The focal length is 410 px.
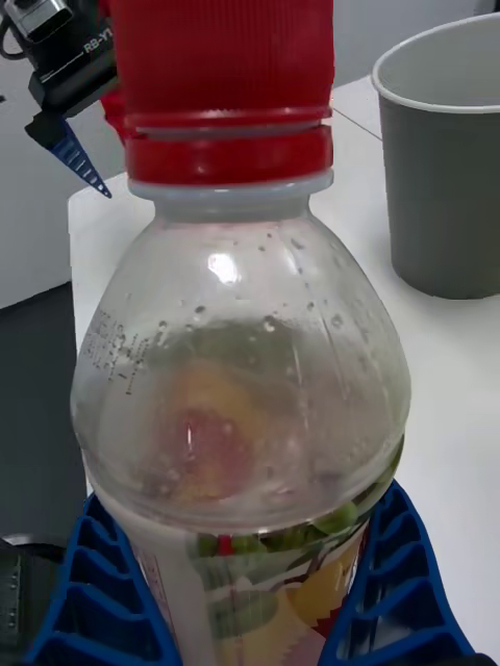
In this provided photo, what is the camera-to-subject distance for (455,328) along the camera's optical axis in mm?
456

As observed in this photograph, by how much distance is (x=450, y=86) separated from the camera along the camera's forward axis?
452mm

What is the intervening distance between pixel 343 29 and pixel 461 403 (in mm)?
1695

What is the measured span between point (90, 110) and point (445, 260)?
150.2 centimetres

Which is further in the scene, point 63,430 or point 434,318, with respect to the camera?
point 63,430

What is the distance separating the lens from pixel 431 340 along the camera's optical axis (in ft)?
1.484

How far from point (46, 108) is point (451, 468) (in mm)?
528

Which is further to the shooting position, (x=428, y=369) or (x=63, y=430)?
(x=63, y=430)

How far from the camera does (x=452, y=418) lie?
39.1cm

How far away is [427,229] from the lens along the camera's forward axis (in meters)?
0.420

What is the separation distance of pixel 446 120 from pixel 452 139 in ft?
0.060

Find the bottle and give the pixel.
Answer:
(240, 416)

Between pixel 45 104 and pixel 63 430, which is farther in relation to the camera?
pixel 63 430

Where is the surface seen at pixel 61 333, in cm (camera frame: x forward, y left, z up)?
(179.1, 80.6, 1.2)

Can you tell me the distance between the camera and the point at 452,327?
0.458 m

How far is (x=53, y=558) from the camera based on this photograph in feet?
1.689

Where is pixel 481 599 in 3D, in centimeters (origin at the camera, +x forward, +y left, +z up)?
(29.7, -17.3, -19.4)

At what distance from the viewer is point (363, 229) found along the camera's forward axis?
59.5cm
